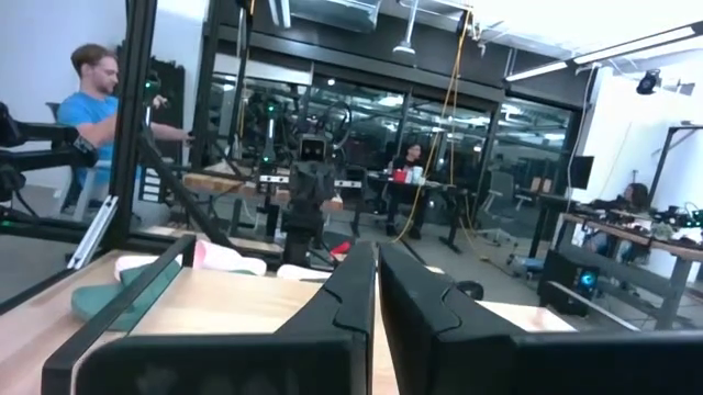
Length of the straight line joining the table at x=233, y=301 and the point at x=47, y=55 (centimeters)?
approx. 430.6 cm
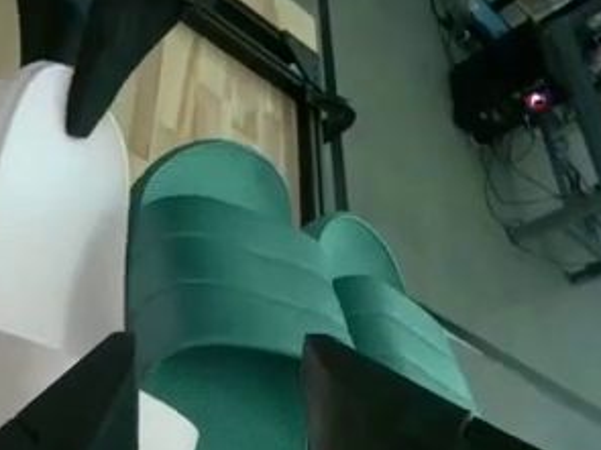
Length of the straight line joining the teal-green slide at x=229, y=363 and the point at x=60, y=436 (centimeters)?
approx. 21.6 cm
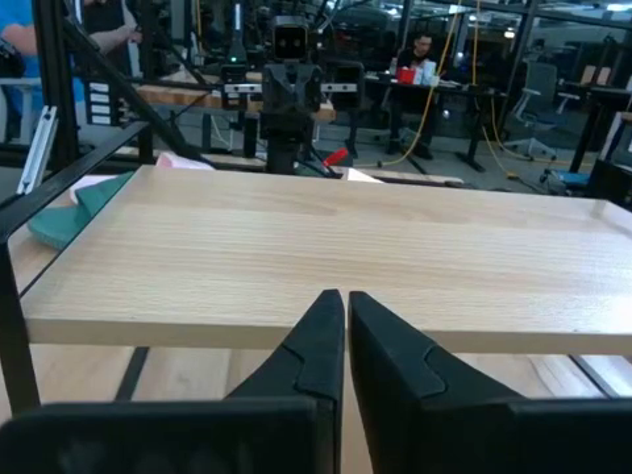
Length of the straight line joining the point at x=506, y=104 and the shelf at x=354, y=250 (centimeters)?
approx. 530.0 cm
